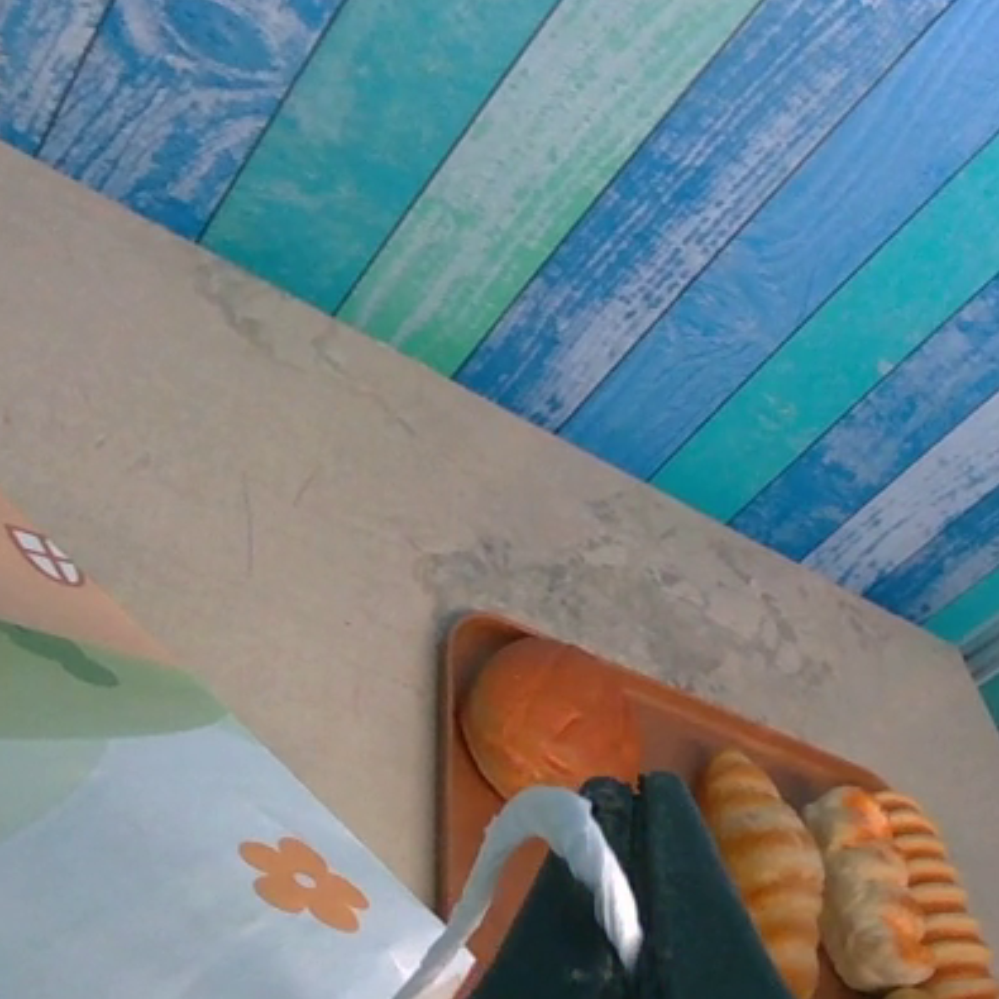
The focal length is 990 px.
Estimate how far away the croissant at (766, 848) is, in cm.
50.6
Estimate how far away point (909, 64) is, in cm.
61.6
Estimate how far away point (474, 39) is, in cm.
56.1
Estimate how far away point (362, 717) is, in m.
0.443
